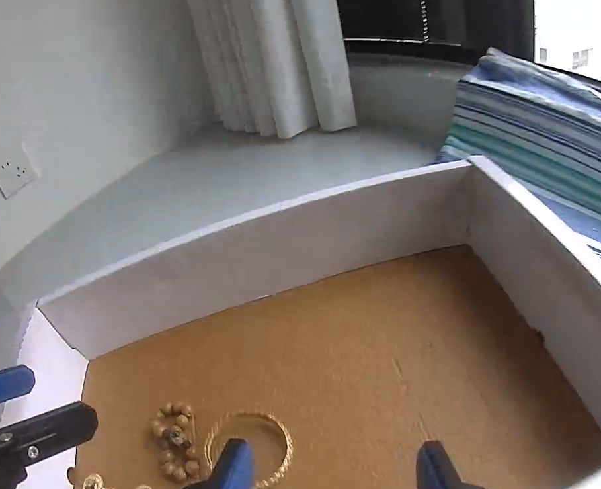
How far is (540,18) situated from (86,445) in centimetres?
85.0

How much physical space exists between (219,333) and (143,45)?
0.729 metres

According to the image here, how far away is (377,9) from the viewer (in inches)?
29.10

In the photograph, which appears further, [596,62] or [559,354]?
[596,62]

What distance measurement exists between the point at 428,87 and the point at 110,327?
572 mm

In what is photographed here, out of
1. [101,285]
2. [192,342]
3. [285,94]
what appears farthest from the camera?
[285,94]

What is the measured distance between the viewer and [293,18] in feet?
2.106

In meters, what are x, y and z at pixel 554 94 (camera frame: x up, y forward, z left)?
(0.232, 0.465, -0.340)

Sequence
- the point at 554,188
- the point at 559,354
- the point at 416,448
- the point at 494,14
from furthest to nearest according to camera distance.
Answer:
the point at 494,14
the point at 554,188
the point at 559,354
the point at 416,448

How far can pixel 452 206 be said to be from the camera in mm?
384

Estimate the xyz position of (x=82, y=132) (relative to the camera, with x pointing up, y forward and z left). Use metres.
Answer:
(0.271, 0.786, 0.474)

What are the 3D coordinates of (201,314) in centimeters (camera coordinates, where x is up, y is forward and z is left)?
(-6.9, 40.6, 10.2)

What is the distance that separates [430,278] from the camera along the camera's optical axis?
38.5 centimetres

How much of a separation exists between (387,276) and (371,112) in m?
0.435

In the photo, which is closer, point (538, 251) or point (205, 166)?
point (538, 251)

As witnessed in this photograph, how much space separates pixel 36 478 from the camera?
24.1 cm

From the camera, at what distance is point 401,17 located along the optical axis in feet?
2.330

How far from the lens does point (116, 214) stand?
2.340 feet

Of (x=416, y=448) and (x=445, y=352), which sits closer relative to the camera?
(x=416, y=448)

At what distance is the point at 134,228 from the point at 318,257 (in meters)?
0.383

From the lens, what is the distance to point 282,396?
1.028ft

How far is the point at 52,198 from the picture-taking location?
0.792m

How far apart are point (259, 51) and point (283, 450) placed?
25.81 inches
